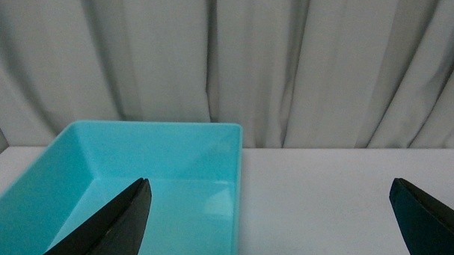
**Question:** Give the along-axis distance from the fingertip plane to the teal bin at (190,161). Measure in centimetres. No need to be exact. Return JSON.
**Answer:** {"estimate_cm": 27}

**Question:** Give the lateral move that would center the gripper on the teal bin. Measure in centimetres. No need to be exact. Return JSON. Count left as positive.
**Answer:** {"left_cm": 8}

